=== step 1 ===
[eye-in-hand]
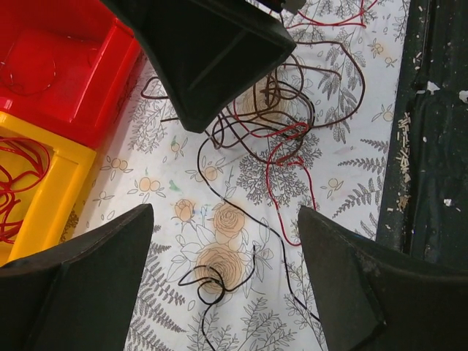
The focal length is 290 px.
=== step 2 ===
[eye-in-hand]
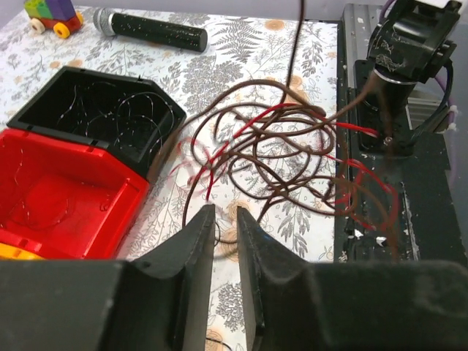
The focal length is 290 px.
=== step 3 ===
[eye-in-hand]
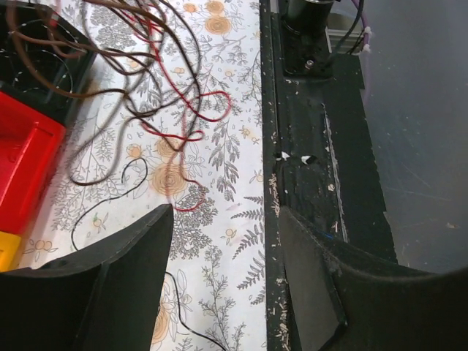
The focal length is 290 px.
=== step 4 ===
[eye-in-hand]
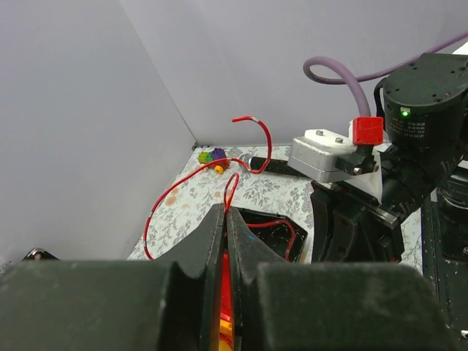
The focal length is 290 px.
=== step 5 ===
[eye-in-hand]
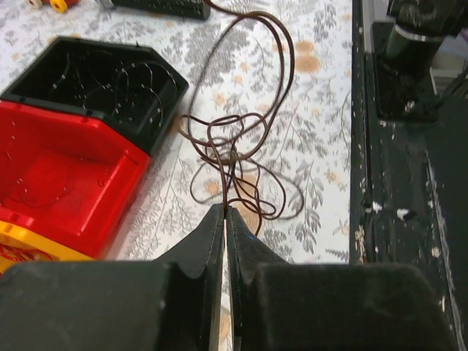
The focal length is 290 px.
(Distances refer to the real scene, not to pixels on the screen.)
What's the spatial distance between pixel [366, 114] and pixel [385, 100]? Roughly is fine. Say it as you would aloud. Thirty millimetres
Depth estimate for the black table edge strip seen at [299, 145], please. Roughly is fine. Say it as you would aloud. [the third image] Three hundred sixty-one millimetres
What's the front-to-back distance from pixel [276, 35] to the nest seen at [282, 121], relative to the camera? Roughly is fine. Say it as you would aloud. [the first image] One hundred thirty-five millimetres
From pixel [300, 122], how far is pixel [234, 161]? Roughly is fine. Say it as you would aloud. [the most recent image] One hundred two millimetres
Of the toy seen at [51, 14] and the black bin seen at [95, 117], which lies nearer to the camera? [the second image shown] The black bin
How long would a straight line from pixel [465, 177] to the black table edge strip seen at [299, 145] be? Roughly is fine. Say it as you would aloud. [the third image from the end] Two hundred twelve millimetres
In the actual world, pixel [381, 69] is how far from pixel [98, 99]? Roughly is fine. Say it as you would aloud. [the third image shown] Three hundred ninety-nine millimetres
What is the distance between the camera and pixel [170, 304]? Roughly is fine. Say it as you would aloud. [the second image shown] Fifty millimetres
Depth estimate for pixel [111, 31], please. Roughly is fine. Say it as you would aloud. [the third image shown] Four hundred twelve millimetres
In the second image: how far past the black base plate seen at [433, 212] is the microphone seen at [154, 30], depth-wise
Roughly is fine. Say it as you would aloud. One hundred eighty-eight millimetres
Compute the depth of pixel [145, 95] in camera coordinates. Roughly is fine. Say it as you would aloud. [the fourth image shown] Eight hundred eighty-five millimetres
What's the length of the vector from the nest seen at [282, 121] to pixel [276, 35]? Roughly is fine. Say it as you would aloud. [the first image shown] One hundred thirty-eight millimetres
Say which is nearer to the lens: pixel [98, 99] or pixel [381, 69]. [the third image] Pixel [98, 99]
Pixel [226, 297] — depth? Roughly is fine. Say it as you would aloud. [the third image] Two hundred eighty-one millimetres
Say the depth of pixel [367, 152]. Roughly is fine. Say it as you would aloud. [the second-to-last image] One hundred ninety-five millimetres
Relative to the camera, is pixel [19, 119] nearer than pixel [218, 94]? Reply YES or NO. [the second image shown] YES
